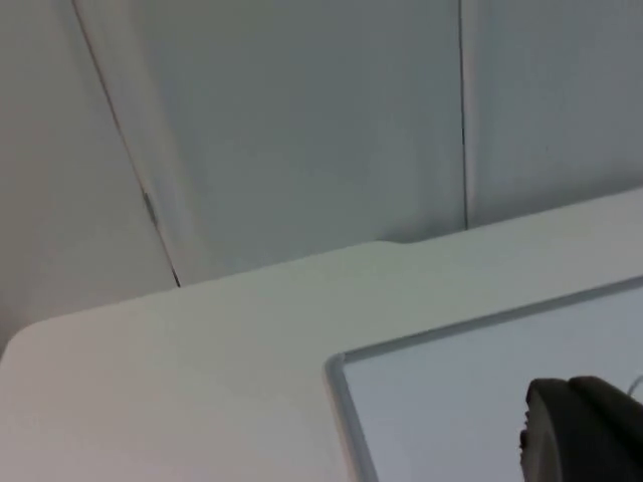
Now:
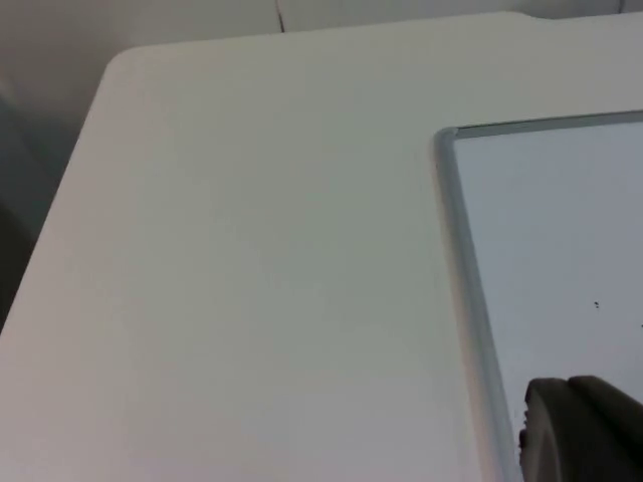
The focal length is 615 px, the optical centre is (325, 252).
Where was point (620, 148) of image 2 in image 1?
[487, 350]
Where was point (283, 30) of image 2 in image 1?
[179, 285]
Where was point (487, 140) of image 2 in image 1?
[373, 360]
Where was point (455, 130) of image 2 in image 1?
[343, 355]
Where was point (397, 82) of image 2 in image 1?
[286, 318]
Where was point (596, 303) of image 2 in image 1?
out of view
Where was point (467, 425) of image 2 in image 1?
out of view
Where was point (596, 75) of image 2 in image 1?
[455, 287]
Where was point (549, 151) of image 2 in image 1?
[427, 362]
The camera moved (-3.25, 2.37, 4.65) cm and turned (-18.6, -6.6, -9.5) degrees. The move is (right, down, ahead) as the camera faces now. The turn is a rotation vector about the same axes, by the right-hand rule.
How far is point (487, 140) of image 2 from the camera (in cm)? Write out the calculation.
In image 1: (373, 360)
Lens distortion: small
Corrected for the turn = (373, 360) rotated by (18.6, 6.6, 9.5) degrees = (443, 172)
Parallax in x = 443 - 487 = -44 px
Pixels from centre = 443 - 325 = 118 px
Depth = (focal length · move right - pixels from centre · move ahead) / parallax = (615 · (-3.25) - 118 · 4.65) / (-44) = (-1998.75 - 548.7) / (-44) = -2547.45 / (-44) = 57.9 cm
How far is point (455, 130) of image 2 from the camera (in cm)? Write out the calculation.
In image 1: (343, 355)
Lens distortion: small
Corrected for the turn = (343, 355) rotated by (18.6, 6.6, 9.5) degrees = (414, 162)
Parallax in x = 414 - 455 = -41 px
Pixels from centre = 414 - 325 = 89 px
Depth = (focal length · move right - pixels from centre · move ahead) / parallax = (615 · (-3.25) - 89 · 4.65) / (-41) = (-1998.75 - 413.85) / (-41) = -2412.6 / (-41) = 58.8 cm
